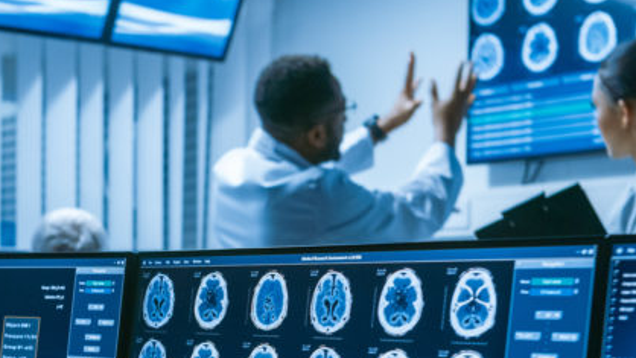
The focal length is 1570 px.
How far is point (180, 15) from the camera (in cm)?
487.1
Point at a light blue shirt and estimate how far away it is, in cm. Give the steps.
Position in the image: (324, 197)
Edge pixels: (213, 197), (458, 194)
Apparent span = √((458 - 213)² + (197 - 194)²) = 245 px
Real span ≈ 56.2 cm
Depth = focal length × real span / apparent span = 1570 × 56.2 / 245 = 360.1 cm
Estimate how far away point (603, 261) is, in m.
1.273
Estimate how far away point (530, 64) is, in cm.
412.9
